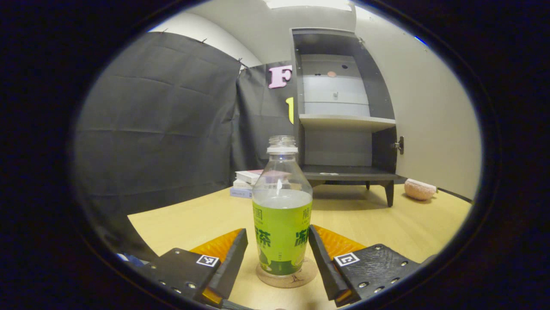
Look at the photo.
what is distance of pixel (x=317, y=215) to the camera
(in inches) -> 16.6
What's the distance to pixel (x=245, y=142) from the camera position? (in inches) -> 44.0
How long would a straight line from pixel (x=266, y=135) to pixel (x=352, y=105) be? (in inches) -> 26.9
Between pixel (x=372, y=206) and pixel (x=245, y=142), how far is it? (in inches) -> 39.9
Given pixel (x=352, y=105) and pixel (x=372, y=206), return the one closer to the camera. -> pixel (x=372, y=206)
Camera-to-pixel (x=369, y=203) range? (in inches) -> 17.5
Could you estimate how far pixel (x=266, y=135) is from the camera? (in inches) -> 42.5
